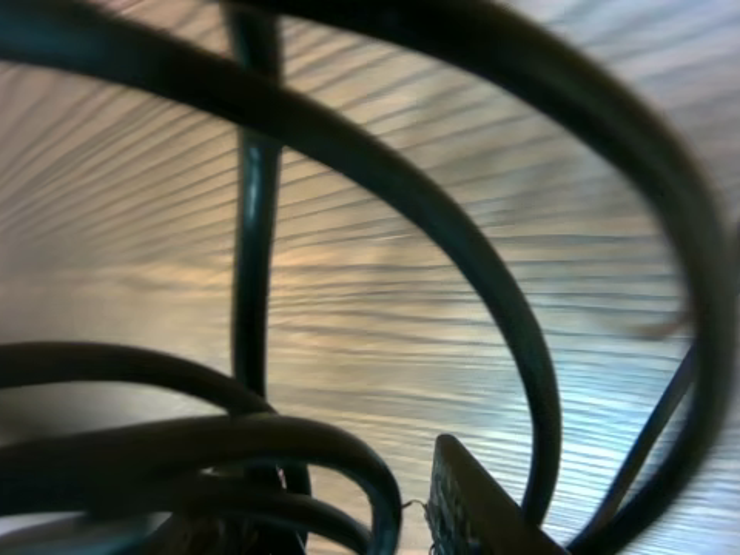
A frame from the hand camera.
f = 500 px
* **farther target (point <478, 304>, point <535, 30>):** Point <478, 304>
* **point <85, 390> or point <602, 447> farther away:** Point <85, 390>
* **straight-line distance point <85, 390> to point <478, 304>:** 299 millimetres
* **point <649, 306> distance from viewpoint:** 170 millimetres
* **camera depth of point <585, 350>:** 185 millimetres
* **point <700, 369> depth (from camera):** 169 millimetres
